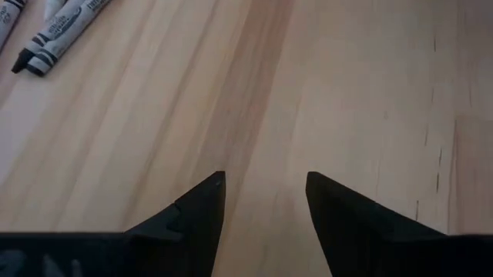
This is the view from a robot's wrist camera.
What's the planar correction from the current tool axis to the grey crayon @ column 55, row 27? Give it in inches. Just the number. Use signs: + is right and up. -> -4.9, 2.7
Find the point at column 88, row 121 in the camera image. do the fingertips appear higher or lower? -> lower
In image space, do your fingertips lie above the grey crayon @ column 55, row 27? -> no
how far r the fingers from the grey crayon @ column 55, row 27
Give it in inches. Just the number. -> 6.1
